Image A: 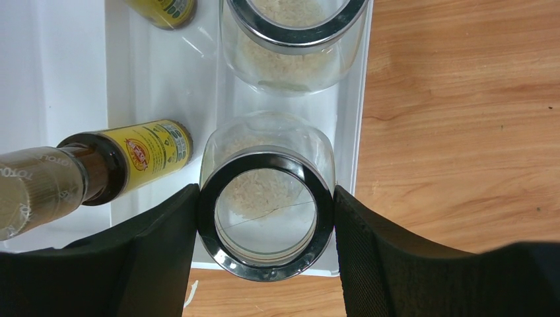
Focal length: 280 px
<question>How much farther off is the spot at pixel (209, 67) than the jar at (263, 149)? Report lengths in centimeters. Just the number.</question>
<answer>10</answer>
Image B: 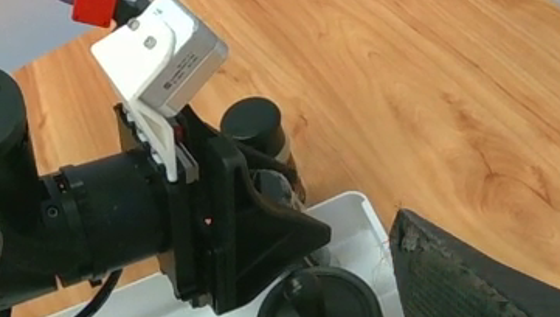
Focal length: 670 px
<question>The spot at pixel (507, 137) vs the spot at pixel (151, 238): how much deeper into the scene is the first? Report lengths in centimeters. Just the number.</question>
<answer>19</answer>
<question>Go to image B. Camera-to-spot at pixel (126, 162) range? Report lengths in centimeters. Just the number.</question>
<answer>31</answer>
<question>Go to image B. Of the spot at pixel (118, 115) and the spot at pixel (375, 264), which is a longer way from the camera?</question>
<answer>spot at pixel (375, 264)</answer>
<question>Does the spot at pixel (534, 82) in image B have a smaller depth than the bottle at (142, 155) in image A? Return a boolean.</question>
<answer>false</answer>
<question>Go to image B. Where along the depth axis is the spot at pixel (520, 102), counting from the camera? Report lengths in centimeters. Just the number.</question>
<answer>53</answer>
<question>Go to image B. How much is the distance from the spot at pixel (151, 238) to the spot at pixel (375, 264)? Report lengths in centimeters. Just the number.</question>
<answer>20</answer>
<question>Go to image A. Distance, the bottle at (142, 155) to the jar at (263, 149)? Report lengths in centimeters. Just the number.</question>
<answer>7</answer>
